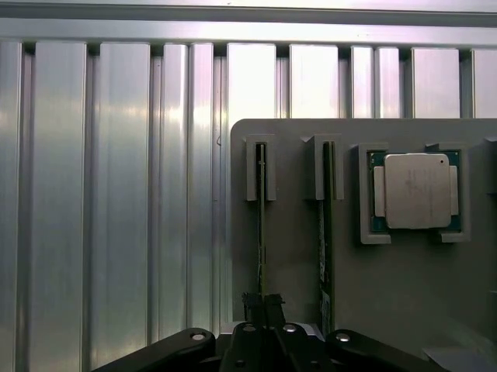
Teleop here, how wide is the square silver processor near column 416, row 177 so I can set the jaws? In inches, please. 1.5 in
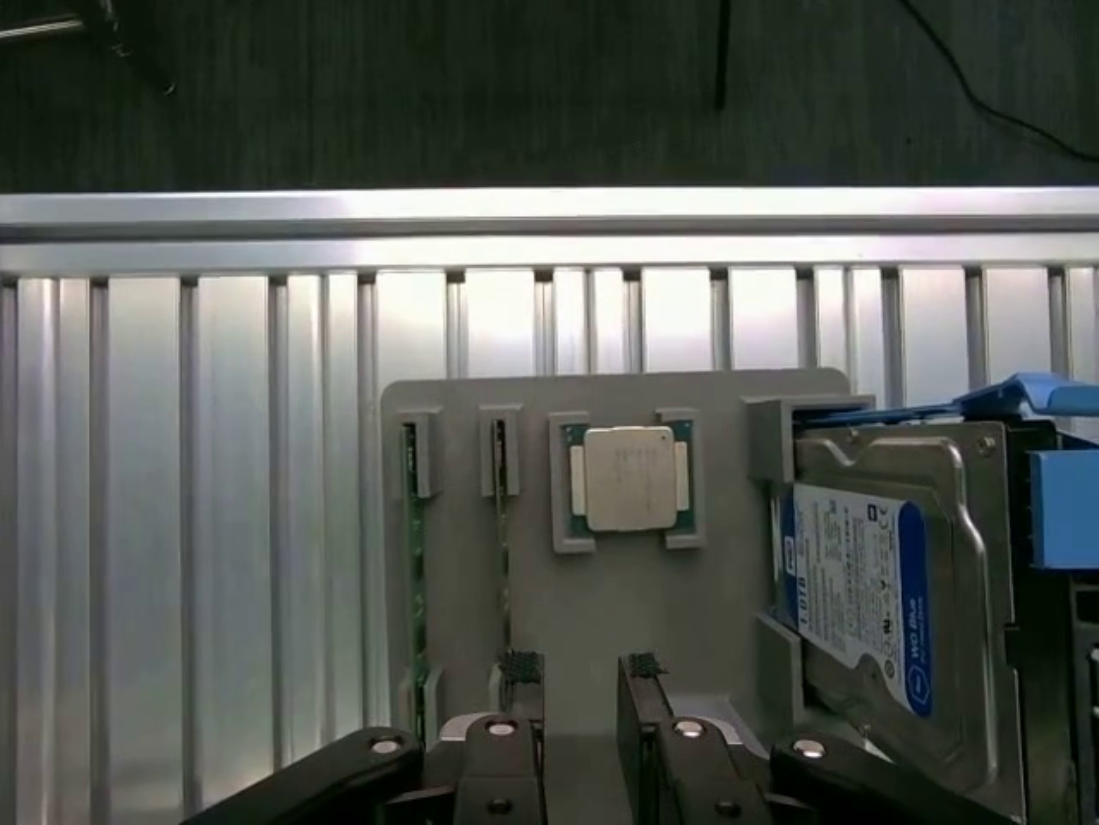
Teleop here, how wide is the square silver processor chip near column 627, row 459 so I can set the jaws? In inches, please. 1.5 in
